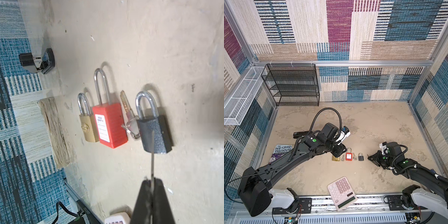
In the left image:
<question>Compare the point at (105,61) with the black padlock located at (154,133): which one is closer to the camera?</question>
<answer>black padlock located at (154,133)</answer>
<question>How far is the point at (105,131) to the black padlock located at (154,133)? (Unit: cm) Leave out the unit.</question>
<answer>7.9</answer>
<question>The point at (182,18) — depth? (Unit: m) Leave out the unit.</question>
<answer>0.096</answer>
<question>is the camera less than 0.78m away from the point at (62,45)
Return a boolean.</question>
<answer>True</answer>
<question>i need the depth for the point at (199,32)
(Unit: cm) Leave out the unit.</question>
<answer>8.9</answer>
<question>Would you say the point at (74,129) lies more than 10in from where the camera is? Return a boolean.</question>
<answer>True</answer>
